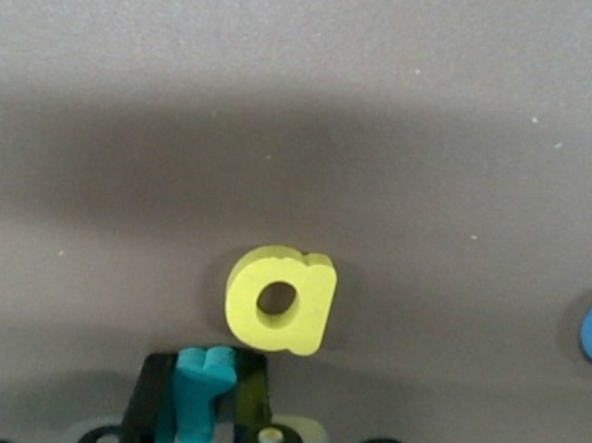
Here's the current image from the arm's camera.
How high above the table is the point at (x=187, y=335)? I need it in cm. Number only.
0.0
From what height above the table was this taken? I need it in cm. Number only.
14.2
